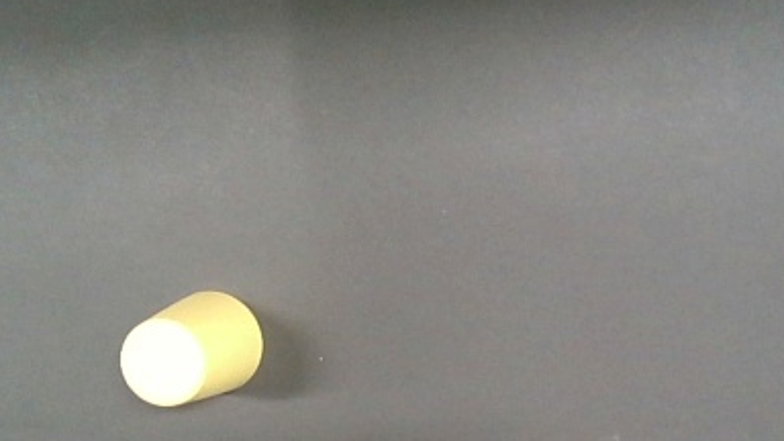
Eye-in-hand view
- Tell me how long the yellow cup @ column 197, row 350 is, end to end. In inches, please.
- Approximately 3.9 in.
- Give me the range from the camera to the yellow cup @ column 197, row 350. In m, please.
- Approximately 0.501 m.
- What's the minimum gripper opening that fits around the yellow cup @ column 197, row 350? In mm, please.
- Approximately 65 mm.
